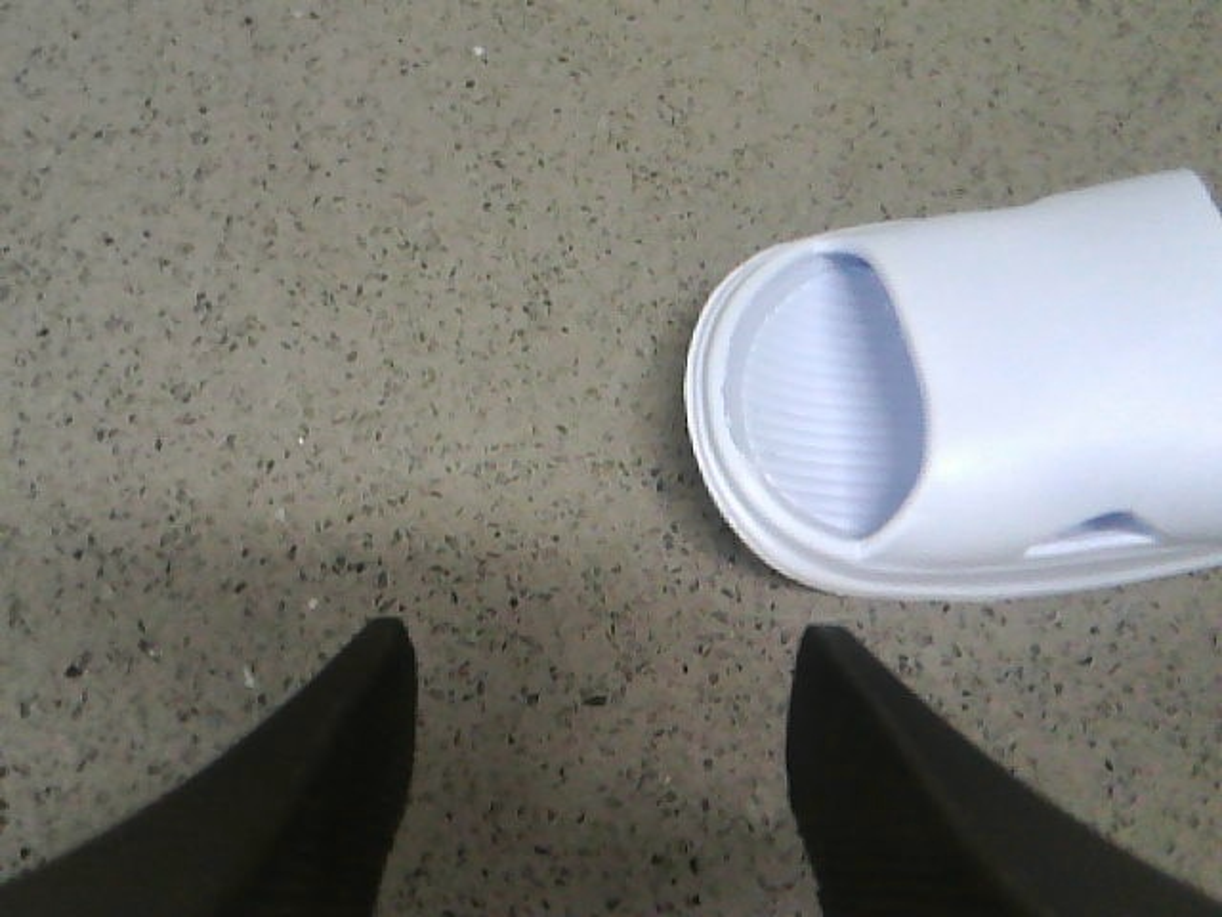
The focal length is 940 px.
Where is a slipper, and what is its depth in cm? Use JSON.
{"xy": [961, 405], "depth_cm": 20.4}
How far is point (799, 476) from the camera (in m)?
0.21
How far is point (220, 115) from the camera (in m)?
0.26
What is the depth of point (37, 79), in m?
0.26
